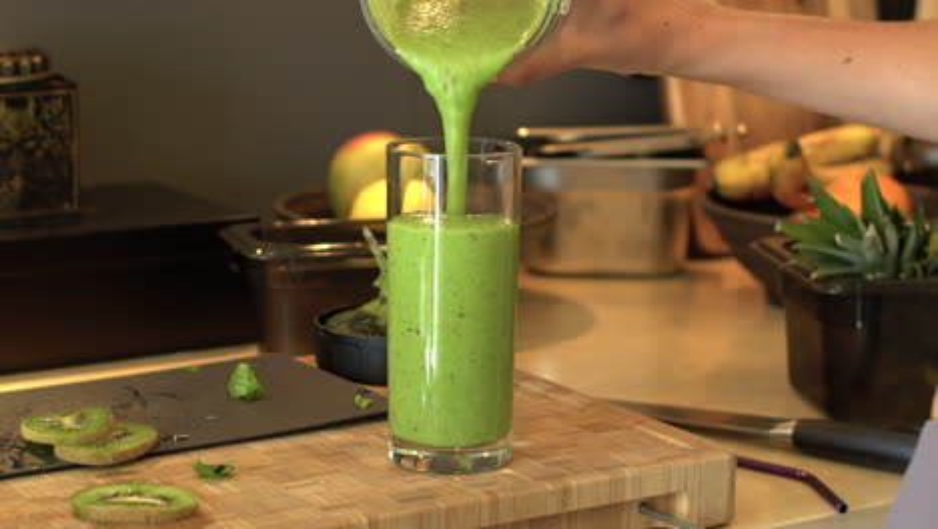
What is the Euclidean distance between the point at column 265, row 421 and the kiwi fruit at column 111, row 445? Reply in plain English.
Approximately 0.09m.
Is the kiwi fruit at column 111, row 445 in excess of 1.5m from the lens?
No
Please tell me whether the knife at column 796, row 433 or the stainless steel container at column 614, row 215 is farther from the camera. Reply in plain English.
It would be the stainless steel container.
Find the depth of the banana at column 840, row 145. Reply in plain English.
The banana at column 840, row 145 sits about 1.78m away.
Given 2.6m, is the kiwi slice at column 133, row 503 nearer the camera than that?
Yes
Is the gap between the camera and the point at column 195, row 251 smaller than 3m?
Yes
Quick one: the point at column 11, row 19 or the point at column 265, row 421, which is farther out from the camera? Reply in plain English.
That would be the point at column 11, row 19.
